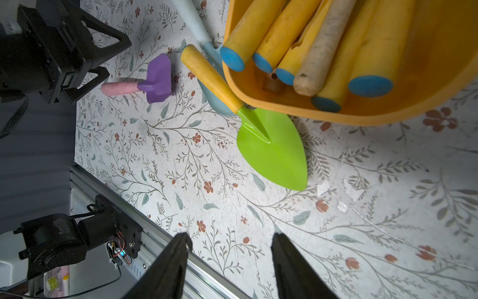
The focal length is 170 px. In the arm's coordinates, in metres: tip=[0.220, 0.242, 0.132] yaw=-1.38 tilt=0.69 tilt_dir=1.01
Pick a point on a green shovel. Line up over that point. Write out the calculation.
Green shovel: at (269, 142)
Going straight down, the gripper lands at: (286, 190)
Error right in the picture ≈ -0.019 m
Error up in the picture ≈ 0.054 m
Picture right, in the arm's axes = (cos(yaw), sin(yaw)) = (cos(-1.38), sin(-1.38)) = (0.190, -0.982)
Picture up, in the arm's axes = (-sin(yaw), cos(yaw)) = (0.982, 0.190)
Move = error right × picture right + error up × picture up = -0.019 × (0.190, -0.982) + 0.054 × (0.982, 0.190) = (0.049, 0.029) m
Target = tip + move = (0.220, 0.242) + (0.049, 0.029) = (0.269, 0.271) m
Length of the move = √(0.049² + 0.029²) = 0.057 m
Lined up before the move (within 0.02 m)? 0.057 ≥ 0.02, so no
